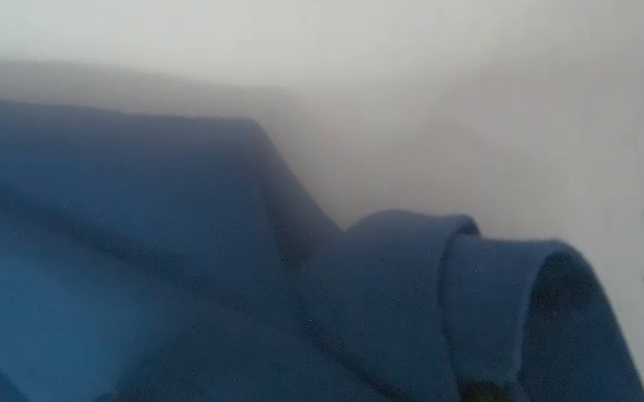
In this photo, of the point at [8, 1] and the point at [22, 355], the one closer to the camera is the point at [22, 355].
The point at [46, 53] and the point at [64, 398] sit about 8.6 cm from each other.
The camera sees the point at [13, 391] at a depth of 11.4 cm.
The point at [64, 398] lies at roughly 10.0 cm from the camera.
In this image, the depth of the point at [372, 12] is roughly 11.5 cm.
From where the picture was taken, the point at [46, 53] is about 12.3 cm away.
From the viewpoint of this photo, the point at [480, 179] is 11.4 cm away.
